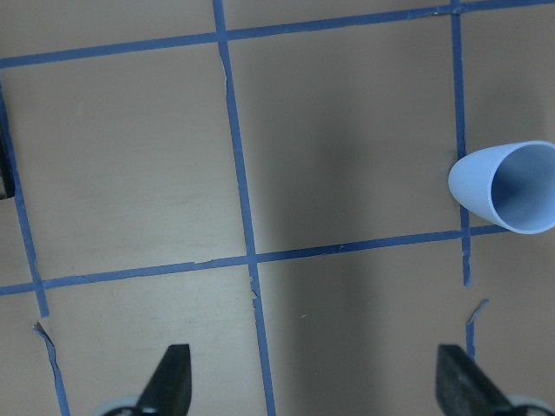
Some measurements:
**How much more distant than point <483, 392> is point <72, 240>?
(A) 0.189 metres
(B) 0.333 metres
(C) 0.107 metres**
B

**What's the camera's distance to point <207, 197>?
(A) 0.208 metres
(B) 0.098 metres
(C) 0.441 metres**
C

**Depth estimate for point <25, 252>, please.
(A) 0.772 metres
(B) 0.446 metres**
B

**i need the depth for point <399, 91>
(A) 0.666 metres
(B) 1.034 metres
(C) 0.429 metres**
C

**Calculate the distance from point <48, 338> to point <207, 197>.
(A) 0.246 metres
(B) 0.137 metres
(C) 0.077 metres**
A

